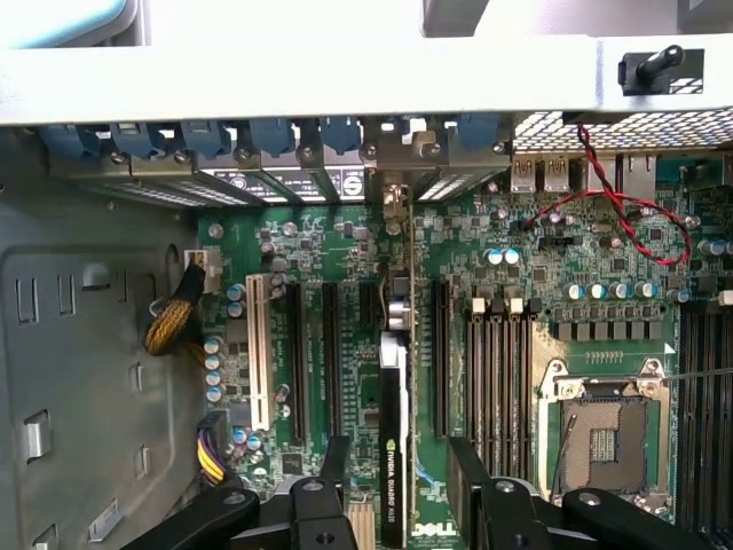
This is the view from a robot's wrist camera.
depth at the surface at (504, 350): 256mm
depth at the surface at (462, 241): 256mm
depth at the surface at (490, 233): 255mm
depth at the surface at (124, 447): 189mm
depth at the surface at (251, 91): 102mm
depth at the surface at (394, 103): 102mm
